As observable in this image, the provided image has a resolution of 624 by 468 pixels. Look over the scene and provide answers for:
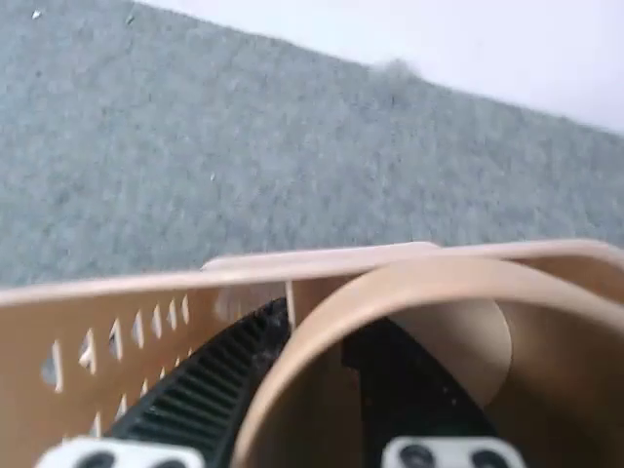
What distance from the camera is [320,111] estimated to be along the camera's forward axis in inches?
13.49

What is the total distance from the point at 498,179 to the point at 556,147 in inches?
1.87

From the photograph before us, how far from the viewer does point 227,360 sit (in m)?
0.100

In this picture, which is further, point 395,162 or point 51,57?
point 51,57

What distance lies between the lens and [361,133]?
0.329 meters

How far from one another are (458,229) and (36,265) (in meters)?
0.289

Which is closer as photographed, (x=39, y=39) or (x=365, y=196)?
(x=365, y=196)

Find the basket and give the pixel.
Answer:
[146,313]

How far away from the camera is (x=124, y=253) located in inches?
12.18

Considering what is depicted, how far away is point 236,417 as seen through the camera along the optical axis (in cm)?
8.6

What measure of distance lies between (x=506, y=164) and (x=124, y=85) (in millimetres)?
309

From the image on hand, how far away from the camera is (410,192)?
11.87 inches

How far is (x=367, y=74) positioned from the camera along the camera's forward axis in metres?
0.352

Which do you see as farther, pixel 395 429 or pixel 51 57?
pixel 51 57

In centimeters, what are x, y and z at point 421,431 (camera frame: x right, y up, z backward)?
(2.1, -3.7, -8.1)

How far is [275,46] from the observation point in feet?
1.221

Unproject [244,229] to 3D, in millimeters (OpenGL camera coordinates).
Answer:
(-44, 0, -306)

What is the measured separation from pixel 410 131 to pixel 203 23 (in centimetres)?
21.4
